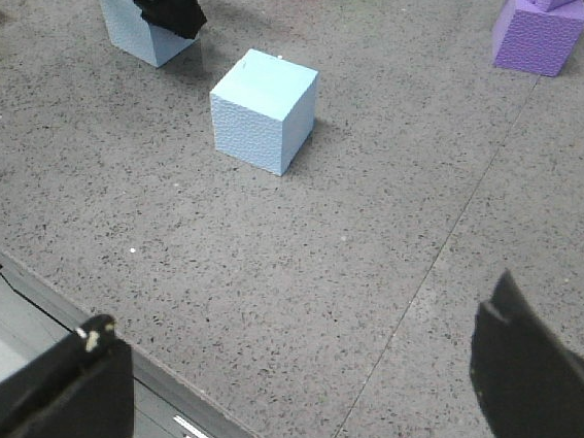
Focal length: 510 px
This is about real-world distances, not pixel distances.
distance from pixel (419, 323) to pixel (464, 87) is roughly 24.8 cm
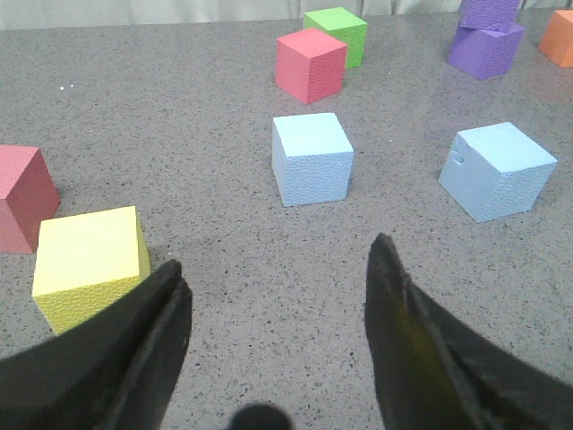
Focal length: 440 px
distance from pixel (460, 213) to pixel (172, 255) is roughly 25.8 cm
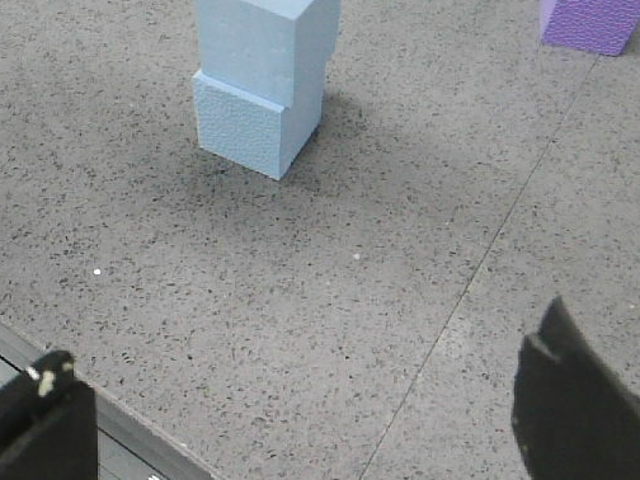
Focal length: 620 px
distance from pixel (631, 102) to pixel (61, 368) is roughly 46.4 cm
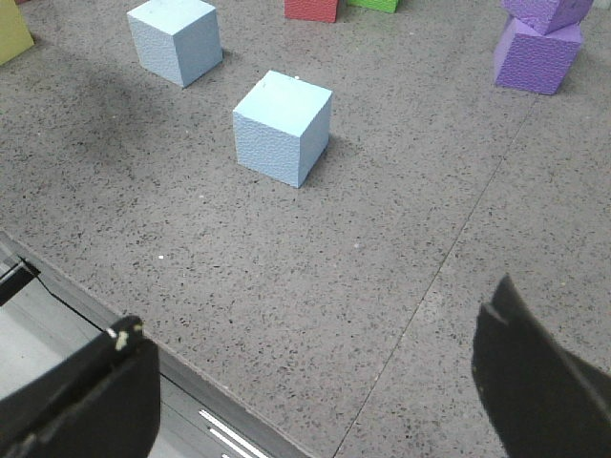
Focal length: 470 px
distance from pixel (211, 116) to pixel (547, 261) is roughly 31.5 cm
